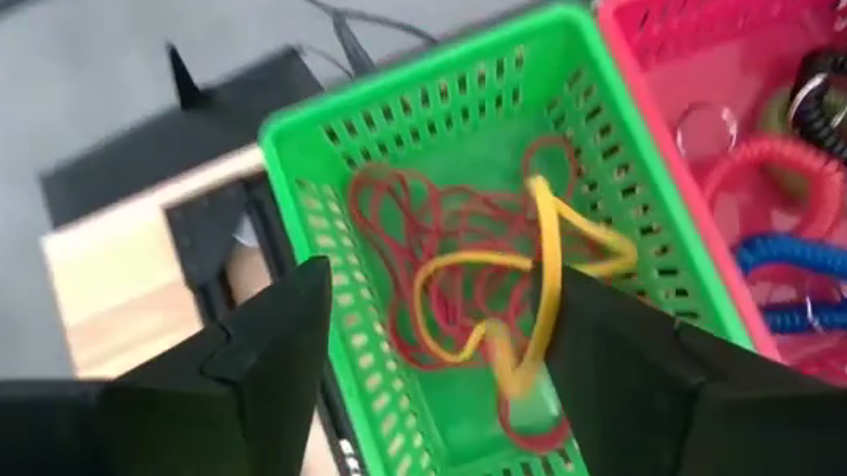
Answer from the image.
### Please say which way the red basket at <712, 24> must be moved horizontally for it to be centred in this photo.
left

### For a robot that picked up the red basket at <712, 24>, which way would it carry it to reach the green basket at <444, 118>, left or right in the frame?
left

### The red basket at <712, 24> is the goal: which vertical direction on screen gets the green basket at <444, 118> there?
up

